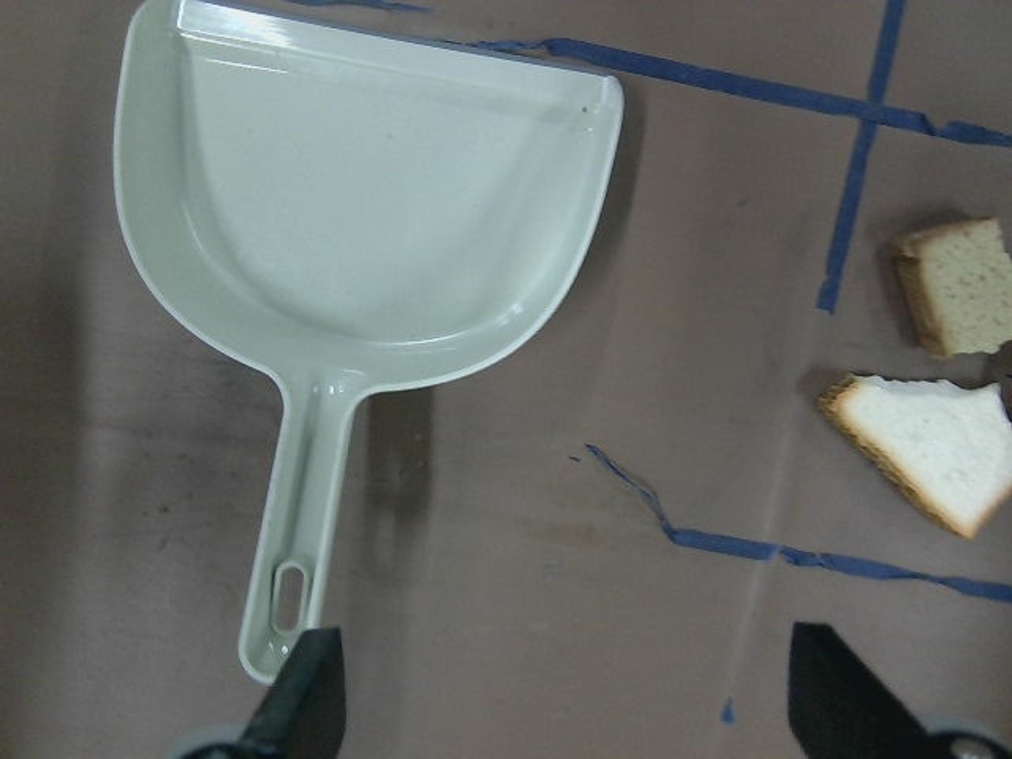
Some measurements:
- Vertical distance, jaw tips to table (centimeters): 23.7
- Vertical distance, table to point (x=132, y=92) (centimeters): 3.1
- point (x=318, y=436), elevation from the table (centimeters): 6.9
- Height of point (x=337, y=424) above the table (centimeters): 6.9
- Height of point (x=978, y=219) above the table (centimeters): 1.6
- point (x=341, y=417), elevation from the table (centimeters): 6.9
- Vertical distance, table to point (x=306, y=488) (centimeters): 7.5
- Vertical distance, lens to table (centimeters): 38.9
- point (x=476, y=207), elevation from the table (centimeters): 0.0
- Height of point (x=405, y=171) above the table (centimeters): 0.0
